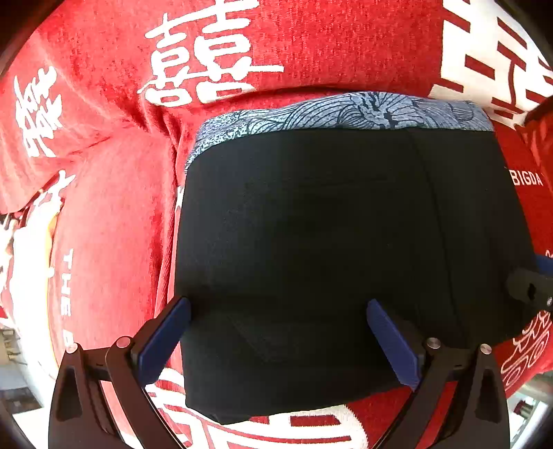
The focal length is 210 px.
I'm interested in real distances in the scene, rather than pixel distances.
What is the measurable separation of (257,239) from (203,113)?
0.190 m

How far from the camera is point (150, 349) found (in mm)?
69

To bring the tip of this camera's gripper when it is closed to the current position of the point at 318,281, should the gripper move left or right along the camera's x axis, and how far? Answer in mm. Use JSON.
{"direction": "right", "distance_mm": 26}

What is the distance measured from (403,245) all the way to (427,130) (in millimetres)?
114

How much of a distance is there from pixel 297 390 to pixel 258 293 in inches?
2.58

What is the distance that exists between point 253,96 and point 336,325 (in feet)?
0.792

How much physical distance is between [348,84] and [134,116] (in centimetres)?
27.1

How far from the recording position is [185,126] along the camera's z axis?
230 millimetres

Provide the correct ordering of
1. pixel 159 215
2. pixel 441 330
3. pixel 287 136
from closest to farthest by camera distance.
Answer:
1. pixel 441 330
2. pixel 287 136
3. pixel 159 215

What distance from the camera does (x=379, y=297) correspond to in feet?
0.374

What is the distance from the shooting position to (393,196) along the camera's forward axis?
0.127m

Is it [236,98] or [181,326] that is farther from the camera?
[236,98]

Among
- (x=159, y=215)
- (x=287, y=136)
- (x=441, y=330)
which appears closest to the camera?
(x=441, y=330)

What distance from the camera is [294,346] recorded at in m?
0.113

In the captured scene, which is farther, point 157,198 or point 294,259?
point 157,198

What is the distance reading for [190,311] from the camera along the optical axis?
120 mm

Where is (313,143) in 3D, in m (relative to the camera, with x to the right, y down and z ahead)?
(0.029, -0.067, 0.145)

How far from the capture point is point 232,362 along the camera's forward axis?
11.3 centimetres

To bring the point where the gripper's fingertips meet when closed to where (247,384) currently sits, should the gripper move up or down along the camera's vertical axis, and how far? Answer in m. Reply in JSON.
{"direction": "down", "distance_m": 0.055}

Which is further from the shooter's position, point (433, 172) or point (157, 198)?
point (157, 198)

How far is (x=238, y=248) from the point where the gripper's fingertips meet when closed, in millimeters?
35

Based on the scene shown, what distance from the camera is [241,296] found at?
0.125m

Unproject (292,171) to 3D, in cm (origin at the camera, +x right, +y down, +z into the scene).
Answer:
(1.3, -4.3, 14.2)

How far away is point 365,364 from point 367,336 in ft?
0.056

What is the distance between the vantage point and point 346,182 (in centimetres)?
13.4

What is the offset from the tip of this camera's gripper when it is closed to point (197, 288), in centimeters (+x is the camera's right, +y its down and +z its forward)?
(-4.9, 0.0, 0.1)

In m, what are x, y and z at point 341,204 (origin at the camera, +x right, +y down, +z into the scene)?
(0.043, -0.019, 0.131)
